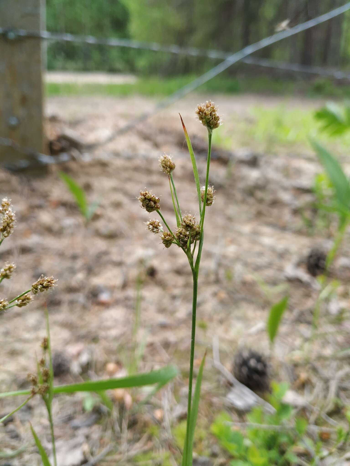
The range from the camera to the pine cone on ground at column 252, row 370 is 11.3 in.
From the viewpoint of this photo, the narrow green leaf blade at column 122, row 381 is 6.5 in away.
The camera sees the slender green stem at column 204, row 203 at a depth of 5.6 in.
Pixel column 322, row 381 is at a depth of 11.6 in.
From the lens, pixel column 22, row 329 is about 13.0 in away.
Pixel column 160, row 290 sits 15.7 in from the camera.
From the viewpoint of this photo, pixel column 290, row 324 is 14.0 in away.
